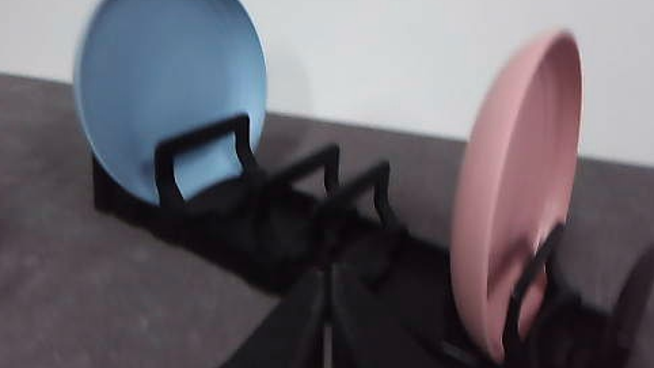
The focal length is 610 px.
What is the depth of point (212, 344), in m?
0.381
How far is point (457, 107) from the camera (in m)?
0.746
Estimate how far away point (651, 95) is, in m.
0.700
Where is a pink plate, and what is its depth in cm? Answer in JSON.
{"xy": [517, 190], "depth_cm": 41.5}
